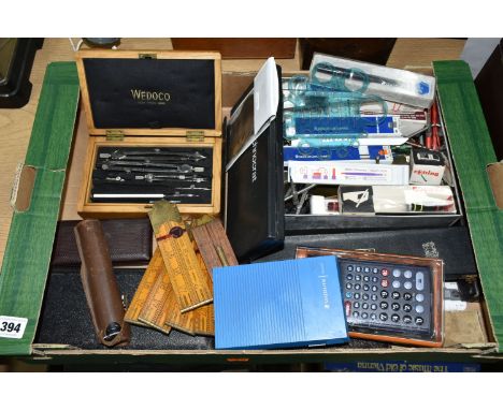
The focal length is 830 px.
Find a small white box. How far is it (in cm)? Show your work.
Location: (346, 173)
Edges: (288, 171), (407, 175)
Size in pixels = sqrt((407 - 288)**2 + (175 - 171)**2) = 119 px
True size ~ 14.3 cm
Distance = focal length * true size / size in pixels = 830 * 14.3 / 119 = 99.7 cm
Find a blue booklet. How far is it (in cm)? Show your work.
Location: (278, 305)
Edges: (215, 308), (342, 301)
Size in pixels = sqrt((342 - 215)**2 + (308 - 301)**2) = 127 px
True size ~ 13.7 cm
Distance = focal length * true size / size in pixels = 830 * 13.7 / 127 = 89.5 cm
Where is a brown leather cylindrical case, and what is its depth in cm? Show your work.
Location: (101, 284)
Edges: (85, 220), (115, 345)
Size in pixels = sqrt((115 - 85)**2 + (345 - 220)**2) = 129 px
True size ~ 14.8 cm
Distance = focal length * true size / size in pixels = 830 * 14.8 / 129 = 95.2 cm
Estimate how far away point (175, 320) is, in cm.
95.3
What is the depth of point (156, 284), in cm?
97.3
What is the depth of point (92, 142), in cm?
105.7
